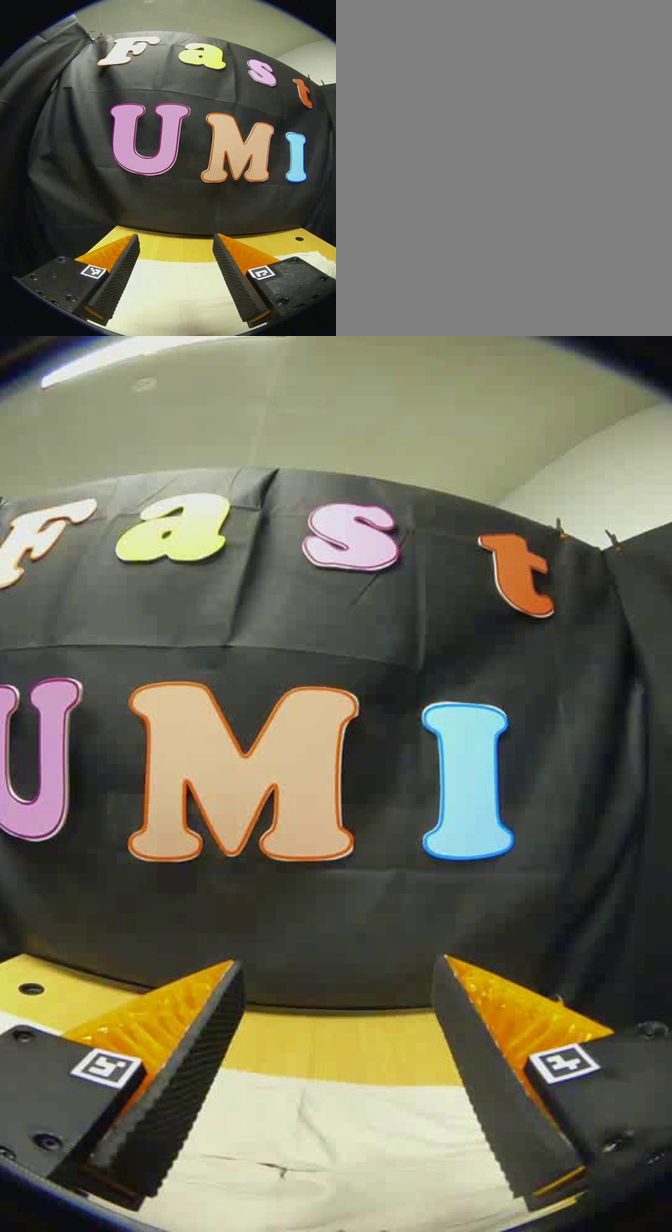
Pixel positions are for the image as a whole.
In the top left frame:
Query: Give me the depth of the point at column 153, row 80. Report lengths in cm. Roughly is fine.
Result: 53 centimetres
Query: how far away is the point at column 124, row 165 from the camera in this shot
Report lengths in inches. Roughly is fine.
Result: 22 inches
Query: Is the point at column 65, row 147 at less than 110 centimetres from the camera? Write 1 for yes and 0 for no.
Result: 1
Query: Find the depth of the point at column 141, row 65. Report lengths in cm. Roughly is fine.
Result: 53 centimetres
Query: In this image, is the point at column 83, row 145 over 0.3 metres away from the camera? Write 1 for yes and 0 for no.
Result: 1
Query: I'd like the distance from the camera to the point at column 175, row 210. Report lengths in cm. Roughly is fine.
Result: 57 centimetres
